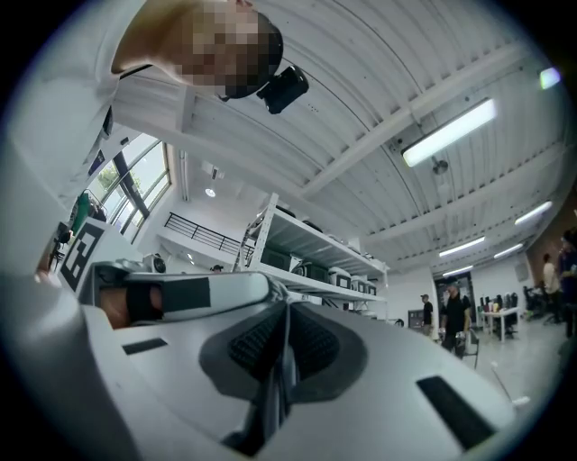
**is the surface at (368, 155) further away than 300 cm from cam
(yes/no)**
no

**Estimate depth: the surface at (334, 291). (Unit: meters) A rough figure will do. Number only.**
1.05

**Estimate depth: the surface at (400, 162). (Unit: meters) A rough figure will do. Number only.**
1.32

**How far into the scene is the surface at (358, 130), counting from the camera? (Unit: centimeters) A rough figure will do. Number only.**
118

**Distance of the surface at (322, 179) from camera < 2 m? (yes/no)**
yes

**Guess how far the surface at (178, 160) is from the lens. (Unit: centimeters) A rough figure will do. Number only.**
406

